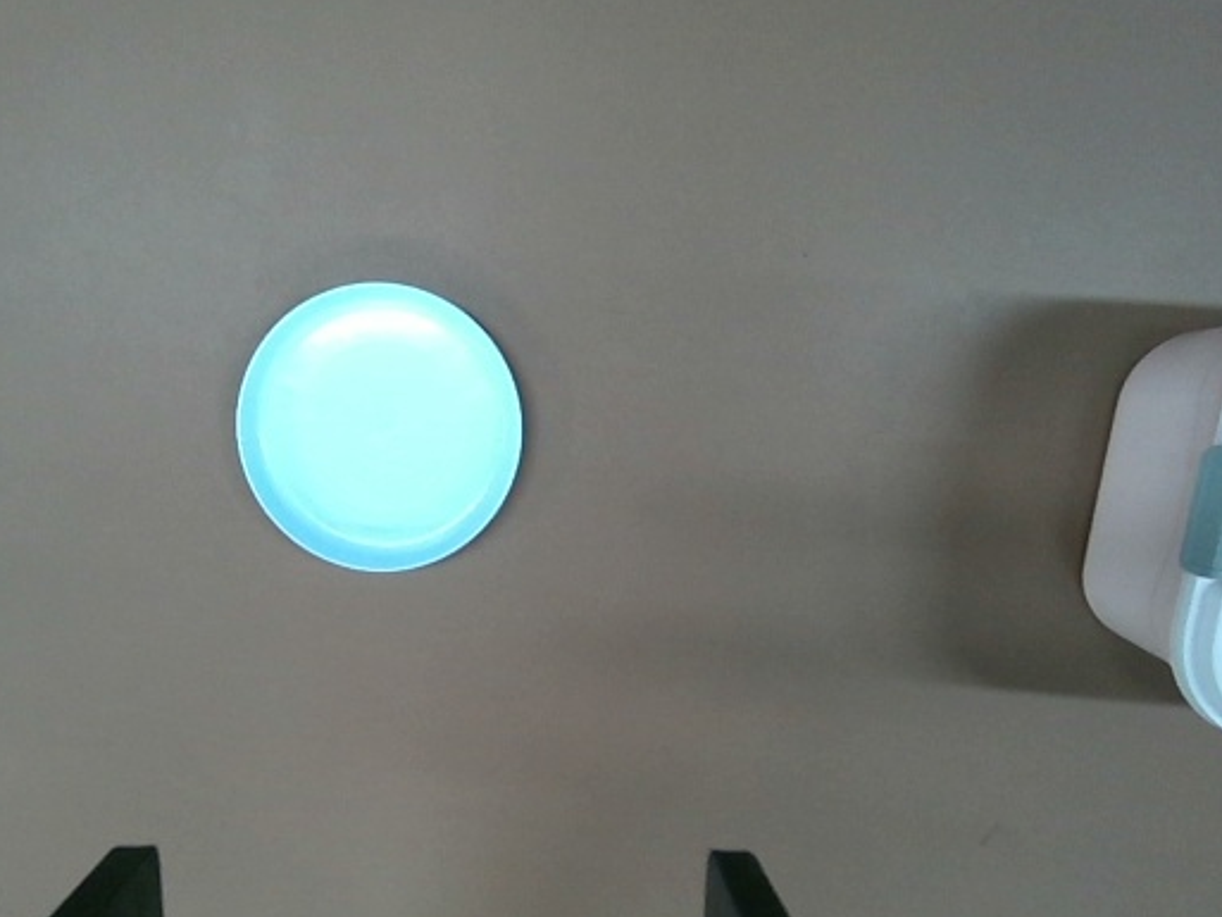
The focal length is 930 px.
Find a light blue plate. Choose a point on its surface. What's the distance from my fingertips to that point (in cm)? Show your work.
Where the fingertips would meet: pixel (433, 902), depth ≈ 16.4 cm
Light blue plate: pixel (379, 401), depth ≈ 60.0 cm
Forward = object depth − fingertip depth = 60.0 − 16.4 = 43.6 cm
Right of the fingertips ≈ -6.2 cm
Down from the fingertips ≈ -16.1 cm
Total distance = √(forward² + right² + down²) = √(43.6² + (-6.2)² + (-16.1)²) = 46.9 cm
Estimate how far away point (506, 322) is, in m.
0.59
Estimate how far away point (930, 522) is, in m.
0.60
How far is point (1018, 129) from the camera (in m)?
0.55
